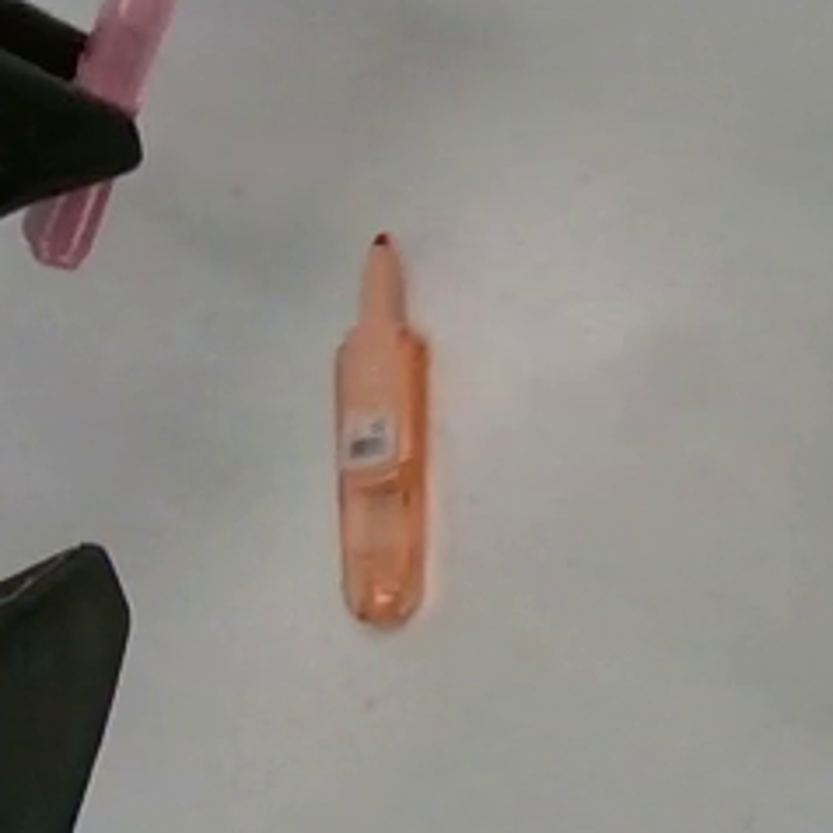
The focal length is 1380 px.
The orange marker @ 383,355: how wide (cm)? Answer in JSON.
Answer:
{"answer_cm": 2.5}
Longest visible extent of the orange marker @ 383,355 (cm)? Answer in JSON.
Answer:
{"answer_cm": 11.7}
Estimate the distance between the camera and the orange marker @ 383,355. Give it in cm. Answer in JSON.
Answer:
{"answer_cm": 39.3}
